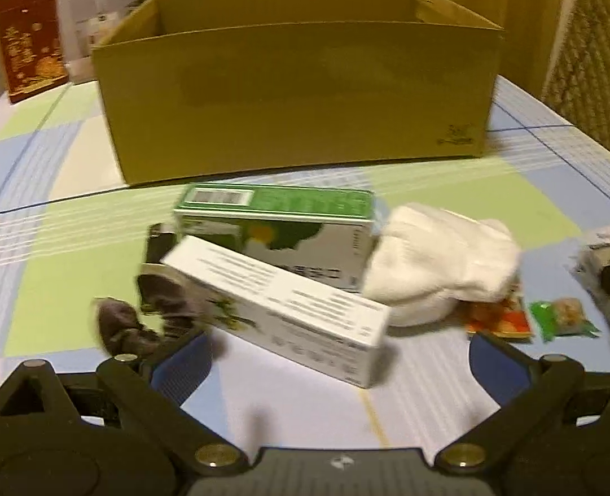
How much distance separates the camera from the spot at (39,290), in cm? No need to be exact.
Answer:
27
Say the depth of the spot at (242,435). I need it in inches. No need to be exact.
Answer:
8
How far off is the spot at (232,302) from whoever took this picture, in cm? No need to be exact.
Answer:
22
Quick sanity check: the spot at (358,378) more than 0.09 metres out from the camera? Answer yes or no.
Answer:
Yes.
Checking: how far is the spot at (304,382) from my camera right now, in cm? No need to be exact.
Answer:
22
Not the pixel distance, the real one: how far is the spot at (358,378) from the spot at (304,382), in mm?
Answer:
29
